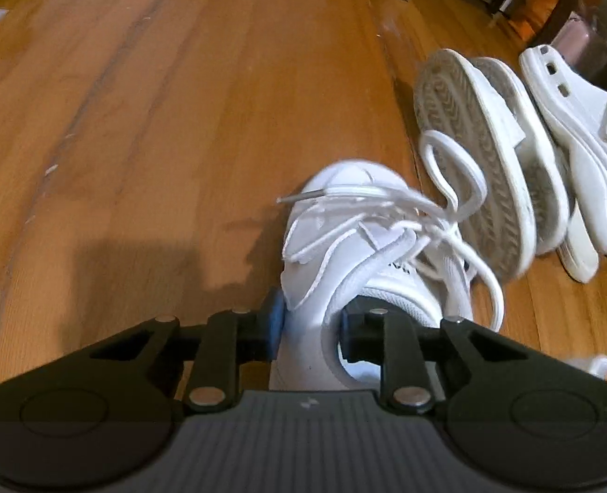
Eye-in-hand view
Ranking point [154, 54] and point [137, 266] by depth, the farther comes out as point [154, 54].
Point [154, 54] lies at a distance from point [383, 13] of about 17.7 inches.
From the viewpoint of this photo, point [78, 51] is 11.7 inches away.
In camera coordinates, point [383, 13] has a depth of 21.4 inches.
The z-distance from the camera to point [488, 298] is 12.1 inches.
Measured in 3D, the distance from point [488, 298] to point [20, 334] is 15.8 inches.
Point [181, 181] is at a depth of 10.7 inches.
